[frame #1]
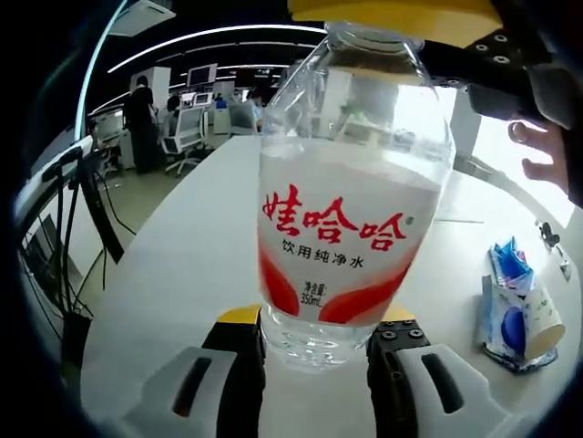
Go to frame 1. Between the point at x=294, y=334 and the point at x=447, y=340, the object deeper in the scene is the point at x=447, y=340.
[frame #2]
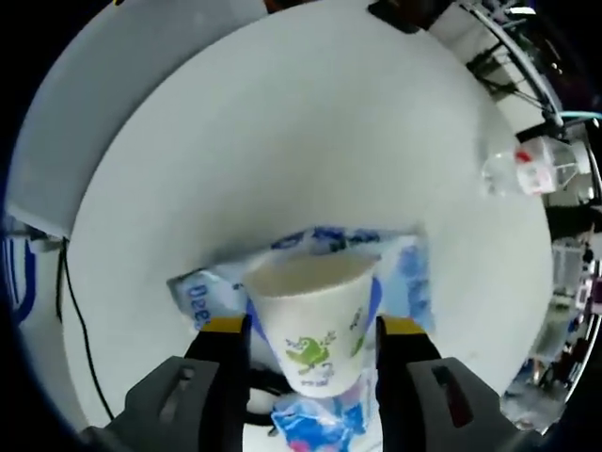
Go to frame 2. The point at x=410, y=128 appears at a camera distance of 0.17 metres.
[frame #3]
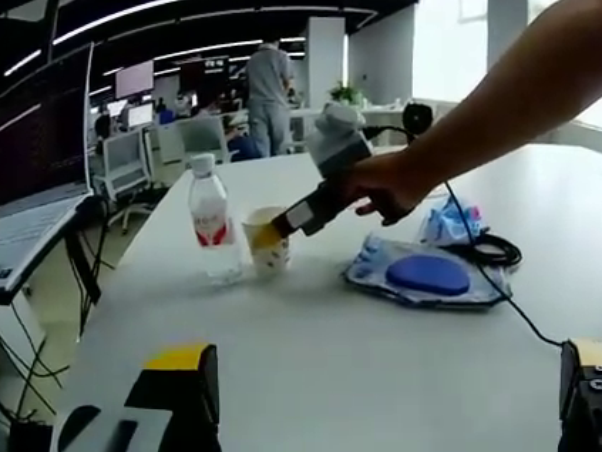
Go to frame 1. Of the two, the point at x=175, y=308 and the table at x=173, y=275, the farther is the table at x=173, y=275.
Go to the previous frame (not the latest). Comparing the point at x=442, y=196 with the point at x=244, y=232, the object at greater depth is the point at x=442, y=196.
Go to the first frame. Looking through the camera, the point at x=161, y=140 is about 1.88 metres away.
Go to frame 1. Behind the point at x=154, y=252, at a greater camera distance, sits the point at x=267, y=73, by 2.11 metres.
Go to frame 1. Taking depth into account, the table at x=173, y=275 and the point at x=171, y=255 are 0.03 metres apart.
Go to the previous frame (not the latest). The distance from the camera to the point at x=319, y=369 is 0.08 metres.
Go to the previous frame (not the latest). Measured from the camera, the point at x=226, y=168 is 0.15 metres away.
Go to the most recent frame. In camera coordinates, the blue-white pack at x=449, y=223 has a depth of 0.41 metres.
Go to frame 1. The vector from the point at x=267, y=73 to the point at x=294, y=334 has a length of 3.32 metres.
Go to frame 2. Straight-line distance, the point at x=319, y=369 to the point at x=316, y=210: 0.11 metres.
